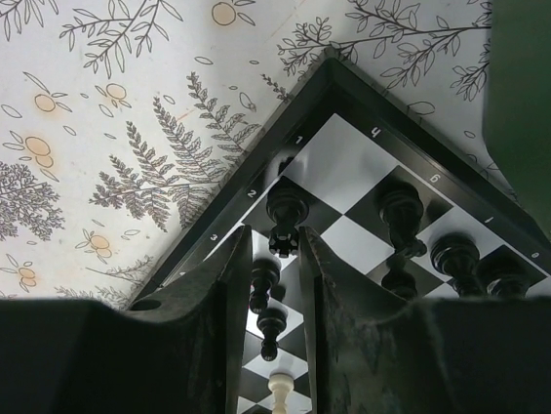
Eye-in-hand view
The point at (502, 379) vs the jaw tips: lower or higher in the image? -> The point at (502, 379) is lower in the image.
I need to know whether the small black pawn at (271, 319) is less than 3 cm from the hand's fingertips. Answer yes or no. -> no
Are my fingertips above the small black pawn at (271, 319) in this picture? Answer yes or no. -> Yes.
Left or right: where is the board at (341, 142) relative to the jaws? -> Right, no doubt.
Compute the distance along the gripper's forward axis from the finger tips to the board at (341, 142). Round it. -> Estimated 2 cm.
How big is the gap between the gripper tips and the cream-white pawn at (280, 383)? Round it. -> About 13 cm from the cream-white pawn at (280, 383).
